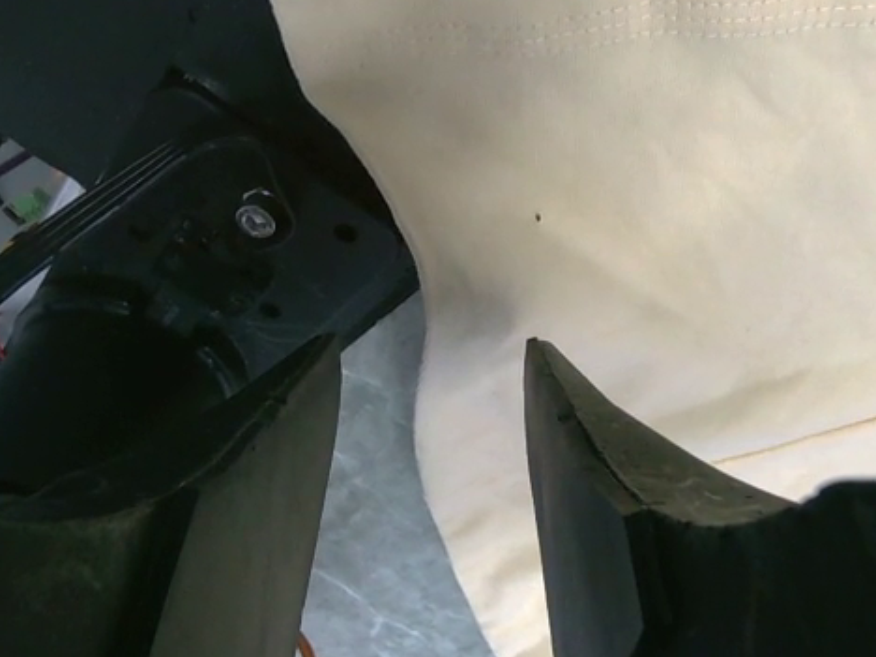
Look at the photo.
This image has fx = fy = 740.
Distance of the cloth at <719, 158> from the lens? In centimetres, please. Leave out the unit.
16.7

Sideways distance, fingertips to the cloth at <719, 158>? In centimetres, please.
right: 6.6

